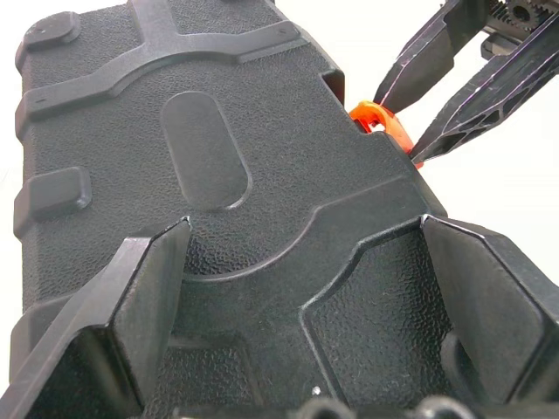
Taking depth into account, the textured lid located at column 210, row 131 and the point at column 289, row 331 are 81 mm apart.
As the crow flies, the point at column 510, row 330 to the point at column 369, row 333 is 34 mm.
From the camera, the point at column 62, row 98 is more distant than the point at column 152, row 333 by 71 mm.
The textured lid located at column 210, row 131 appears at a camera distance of 133 mm.
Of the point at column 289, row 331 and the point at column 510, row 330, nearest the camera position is the point at column 510, row 330.
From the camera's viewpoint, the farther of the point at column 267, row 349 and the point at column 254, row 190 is the point at column 254, row 190.
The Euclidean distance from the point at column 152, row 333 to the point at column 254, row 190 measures 60 mm.
